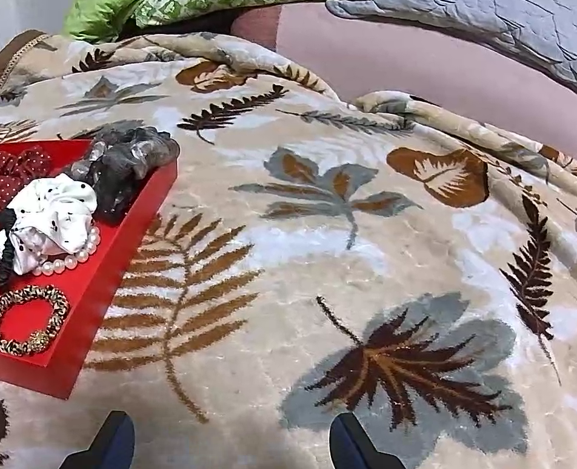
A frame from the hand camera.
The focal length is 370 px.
The cream plush blanket at <299, 277> is less than 0.1 meters from camera, true?
no
Tell me how far into the scene the pink sheet at <419, 66> sits, measured from the camera.
The pink sheet at <419, 66> sits about 0.569 meters away.
From this vantage point, how far off is the surface at <437, 311>?
The surface at <437, 311> sits about 0.243 meters away.
Which is farther away in this picture, the surface at <390, 359> or the surface at <381, 31>?
It's the surface at <381, 31>.
Compute the norm of the vector from the pink sheet at <419, 66> to the cream plush blanket at <299, 277>.
My estimate is 0.506 meters.
Okay, the surface at <528, 415> versus the surface at <453, 148>: which one's closer to the camera?
The surface at <528, 415> sits closer.
How far off is the surface at <130, 46> from whoever took this picture?
About 0.580 meters from the camera.
